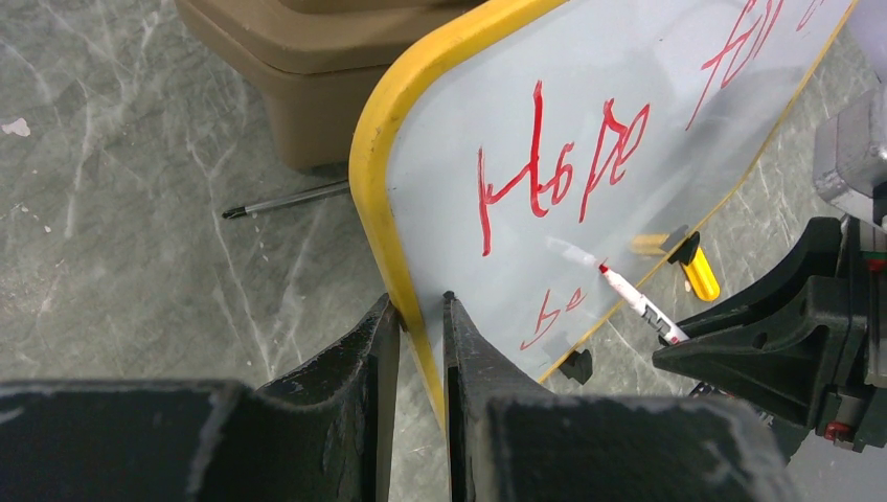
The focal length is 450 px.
does the gripper's pointing line pass within 40 mm of the whiteboard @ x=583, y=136
Yes or no?
no

If the gripper were to line up with the word @ x=559, y=183, would it shift left or right?
right

Would moving the gripper 52 mm in its pointing direction leave it still before the word @ x=559, y=183? Yes or no?
no

How far past the fingertips, in the pointing direction, is the whiteboard? Give it in mm.
33

